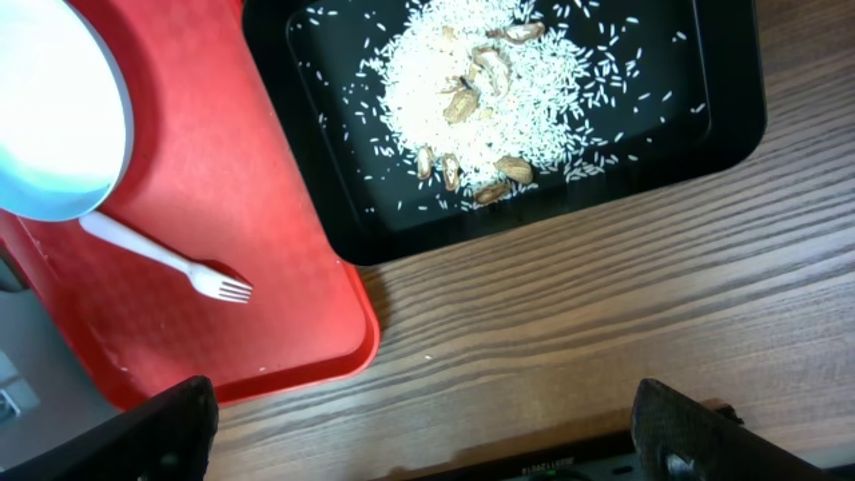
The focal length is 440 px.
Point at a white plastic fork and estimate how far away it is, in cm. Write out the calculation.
Position in the image: (215, 285)
Edges: (81, 219), (248, 300)
Span in the image = sqrt((248 - 81)**2 + (300 - 219)**2) = 186 px
Real span ~ 15.5 cm
Depth = focal length * real span / span in the image = 440 * 15.5 / 186 = 36.7 cm
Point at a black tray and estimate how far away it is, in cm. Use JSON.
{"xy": [704, 67], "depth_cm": 26.2}
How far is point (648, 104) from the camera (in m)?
0.274
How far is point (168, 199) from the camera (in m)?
0.351
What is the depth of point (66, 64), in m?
0.323
